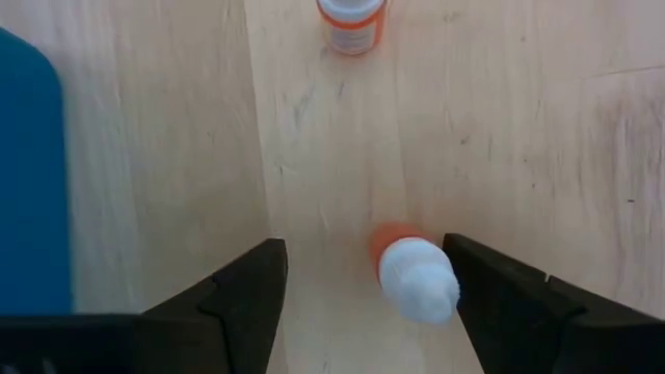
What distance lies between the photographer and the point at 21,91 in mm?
100

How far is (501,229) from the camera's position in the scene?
0.11 metres

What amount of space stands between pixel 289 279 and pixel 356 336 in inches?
1.18

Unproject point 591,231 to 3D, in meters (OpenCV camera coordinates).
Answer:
(0.085, 0.014, 0.109)

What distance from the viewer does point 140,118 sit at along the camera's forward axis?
115 millimetres

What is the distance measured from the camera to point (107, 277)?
0.12 meters

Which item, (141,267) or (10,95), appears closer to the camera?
(10,95)

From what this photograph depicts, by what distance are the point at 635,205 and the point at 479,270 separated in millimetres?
67

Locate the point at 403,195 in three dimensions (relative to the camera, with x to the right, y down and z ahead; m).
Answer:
(0.023, 0.002, 0.112)

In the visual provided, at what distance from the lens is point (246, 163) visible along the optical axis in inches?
4.47

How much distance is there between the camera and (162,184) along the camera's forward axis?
4.54 inches

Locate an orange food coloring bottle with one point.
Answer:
[413, 272]

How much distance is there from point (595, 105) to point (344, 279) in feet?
0.33

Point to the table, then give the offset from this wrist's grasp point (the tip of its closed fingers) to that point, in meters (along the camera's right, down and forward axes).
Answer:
[540,135], offset (0.057, -0.036, -0.001)

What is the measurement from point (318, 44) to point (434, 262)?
79mm

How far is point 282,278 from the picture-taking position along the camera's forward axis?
0.310 feet

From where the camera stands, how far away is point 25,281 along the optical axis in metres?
0.10
